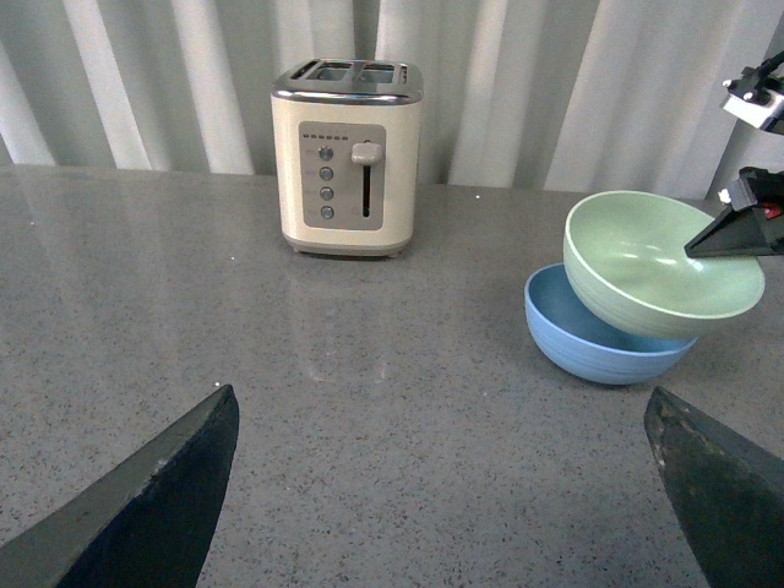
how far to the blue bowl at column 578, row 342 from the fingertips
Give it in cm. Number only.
27.7
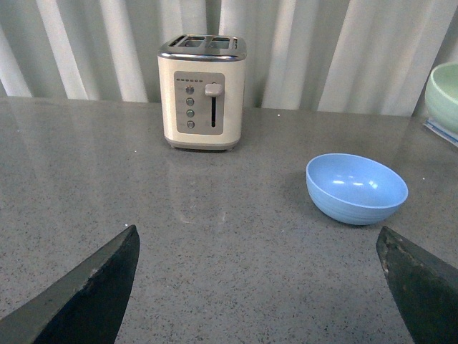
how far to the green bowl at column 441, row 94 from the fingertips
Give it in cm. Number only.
35.7
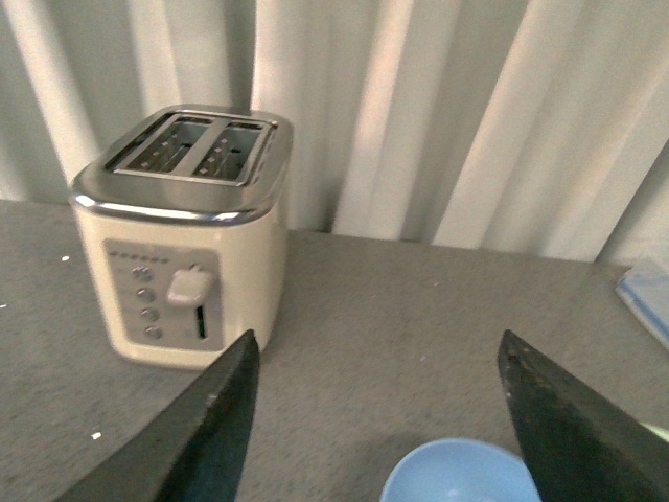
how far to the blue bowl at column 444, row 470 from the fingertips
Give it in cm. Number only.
24.7
